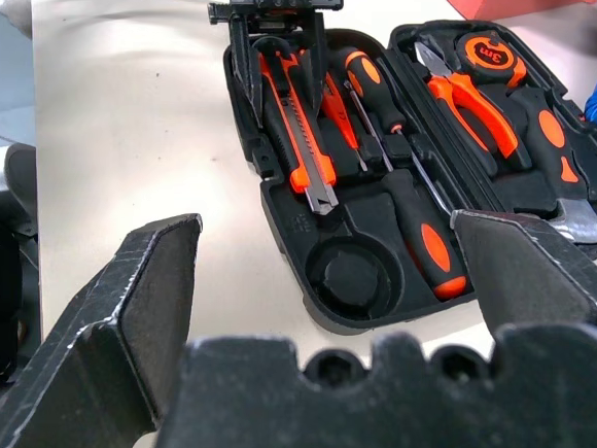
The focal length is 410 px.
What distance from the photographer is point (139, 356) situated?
6.2 cm

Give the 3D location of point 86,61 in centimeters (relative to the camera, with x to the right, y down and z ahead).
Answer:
(-16.3, -12.5, 30.9)

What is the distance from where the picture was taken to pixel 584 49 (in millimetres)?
429

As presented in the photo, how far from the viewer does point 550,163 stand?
0.290 metres

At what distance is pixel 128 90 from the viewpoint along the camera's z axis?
0.989 feet

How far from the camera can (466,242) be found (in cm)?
9.5

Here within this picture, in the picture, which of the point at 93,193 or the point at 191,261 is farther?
the point at 93,193

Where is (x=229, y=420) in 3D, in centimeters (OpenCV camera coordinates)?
(-0.7, 2.0, 4.1)

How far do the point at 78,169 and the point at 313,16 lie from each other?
18.5 centimetres

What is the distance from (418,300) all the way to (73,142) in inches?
9.57

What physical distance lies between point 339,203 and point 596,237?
0.175 metres

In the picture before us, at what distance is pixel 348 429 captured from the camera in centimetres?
4.0

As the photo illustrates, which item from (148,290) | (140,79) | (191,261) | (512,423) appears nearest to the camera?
(512,423)

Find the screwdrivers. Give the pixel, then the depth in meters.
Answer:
[387, 165], 0.281 meters

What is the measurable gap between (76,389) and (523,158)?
12.29 inches

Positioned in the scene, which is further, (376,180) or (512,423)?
(376,180)

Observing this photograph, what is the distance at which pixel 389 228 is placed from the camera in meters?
0.255

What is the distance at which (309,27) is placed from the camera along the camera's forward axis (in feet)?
0.913
